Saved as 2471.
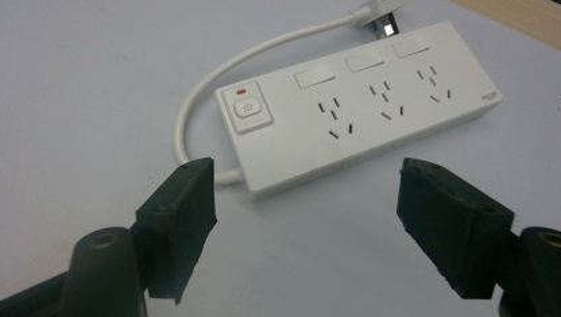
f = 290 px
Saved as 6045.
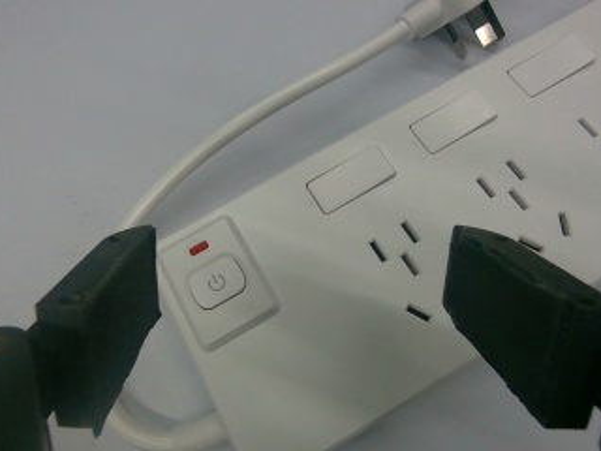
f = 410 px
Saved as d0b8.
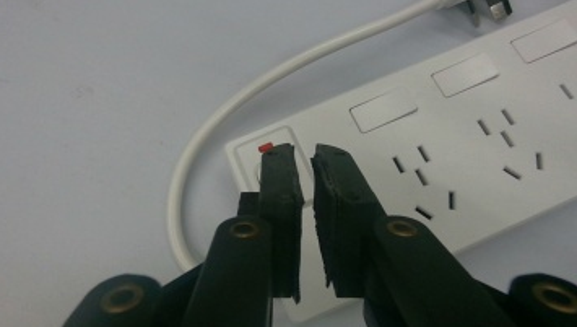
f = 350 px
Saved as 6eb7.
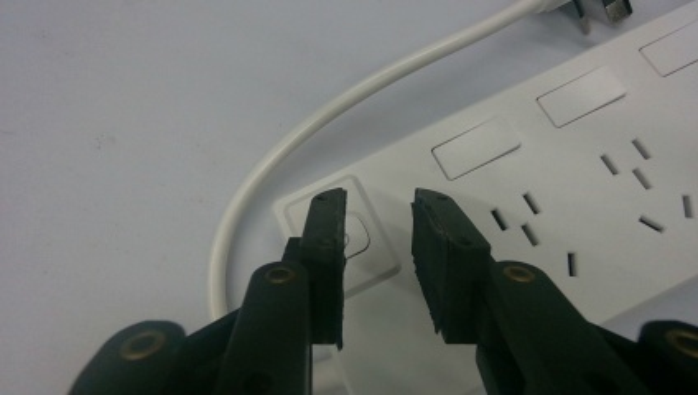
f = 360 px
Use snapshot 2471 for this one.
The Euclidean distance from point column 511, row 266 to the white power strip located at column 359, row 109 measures 16 cm.
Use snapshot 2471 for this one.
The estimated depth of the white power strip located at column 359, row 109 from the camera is 22 cm.
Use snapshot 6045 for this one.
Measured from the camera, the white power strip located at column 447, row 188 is 14 cm away.
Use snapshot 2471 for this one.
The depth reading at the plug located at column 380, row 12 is 25 cm.
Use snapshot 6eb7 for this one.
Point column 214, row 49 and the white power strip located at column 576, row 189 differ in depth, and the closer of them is the white power strip located at column 576, row 189.
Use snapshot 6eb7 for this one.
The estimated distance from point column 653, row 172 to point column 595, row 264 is 4 cm.
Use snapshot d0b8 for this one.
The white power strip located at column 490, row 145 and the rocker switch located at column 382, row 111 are 5 cm apart.
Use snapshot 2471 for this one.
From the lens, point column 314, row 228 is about 21 cm away.
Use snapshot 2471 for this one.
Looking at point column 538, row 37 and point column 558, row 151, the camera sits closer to point column 558, row 151.
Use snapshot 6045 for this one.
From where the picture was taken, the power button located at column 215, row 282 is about 13 cm away.
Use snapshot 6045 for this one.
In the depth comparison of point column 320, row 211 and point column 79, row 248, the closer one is point column 320, row 211.
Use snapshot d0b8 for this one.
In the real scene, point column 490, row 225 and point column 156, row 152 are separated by 16 cm, point to point.
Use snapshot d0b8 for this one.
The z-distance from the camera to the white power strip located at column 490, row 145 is 16 cm.
